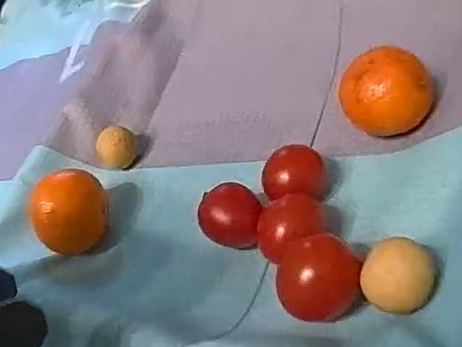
Compared with 1.2cm, is the small yellow fruit at x=397, y=275 wider?
Yep
Which way sideways should the small yellow fruit at x=397, y=275 move so that it sits halfway across the photo horizontally?
Left
